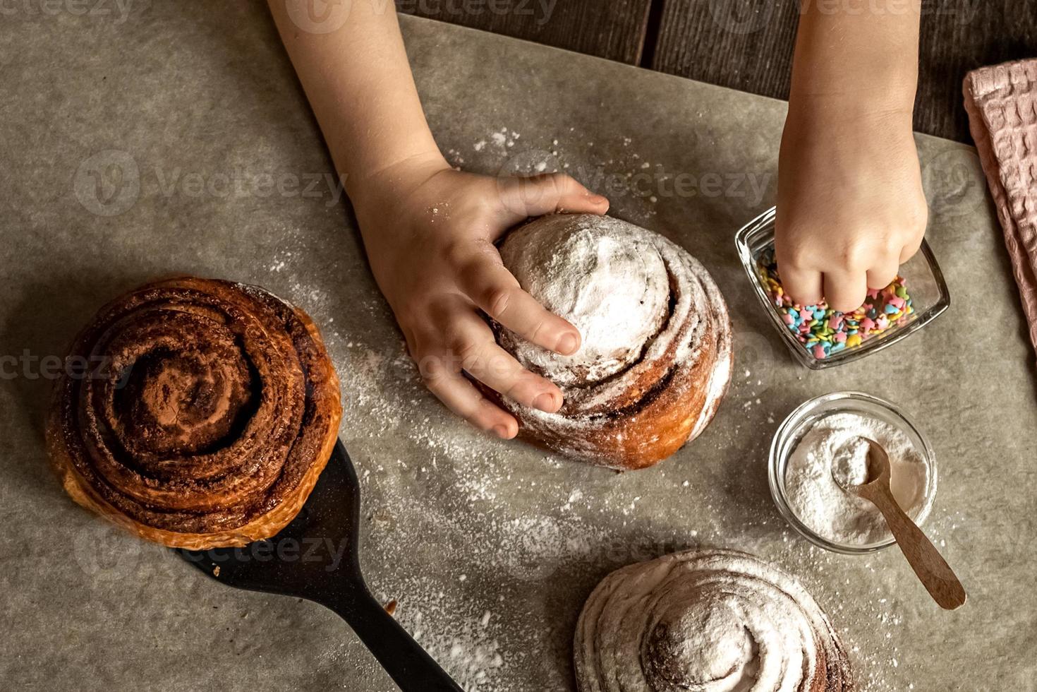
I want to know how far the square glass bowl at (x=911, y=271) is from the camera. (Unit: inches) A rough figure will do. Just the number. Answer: 21
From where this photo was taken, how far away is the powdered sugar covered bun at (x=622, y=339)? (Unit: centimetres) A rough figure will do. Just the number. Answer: 47
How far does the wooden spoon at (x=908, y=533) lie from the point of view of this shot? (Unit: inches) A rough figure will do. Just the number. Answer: 20
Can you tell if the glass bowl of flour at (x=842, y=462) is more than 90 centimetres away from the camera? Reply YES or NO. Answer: NO.
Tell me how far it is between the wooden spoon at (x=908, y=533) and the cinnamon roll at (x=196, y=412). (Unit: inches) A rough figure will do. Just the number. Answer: 12
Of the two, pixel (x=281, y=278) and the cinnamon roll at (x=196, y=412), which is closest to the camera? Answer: cinnamon roll at (x=196, y=412)
